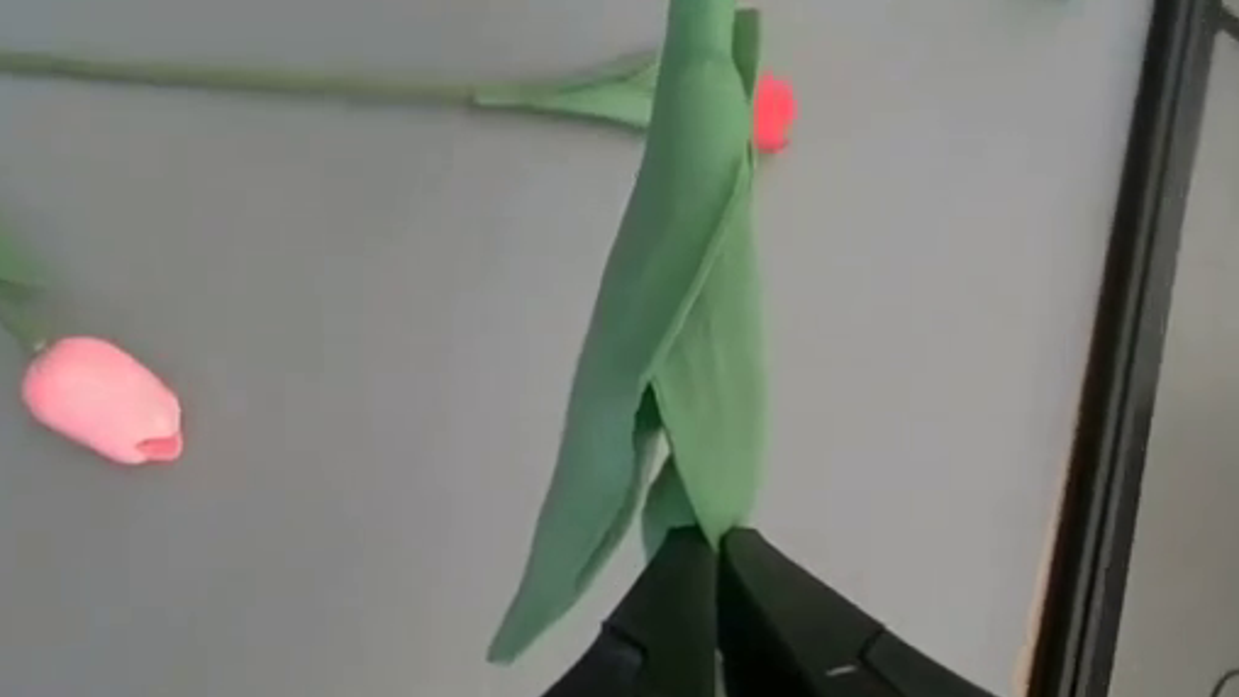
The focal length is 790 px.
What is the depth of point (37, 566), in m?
0.257
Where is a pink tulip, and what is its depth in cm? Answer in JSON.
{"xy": [96, 398], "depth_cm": 24.9}
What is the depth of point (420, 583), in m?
0.305
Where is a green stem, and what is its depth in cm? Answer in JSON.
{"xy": [281, 81], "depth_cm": 29.7}
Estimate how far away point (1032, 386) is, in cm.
44.4
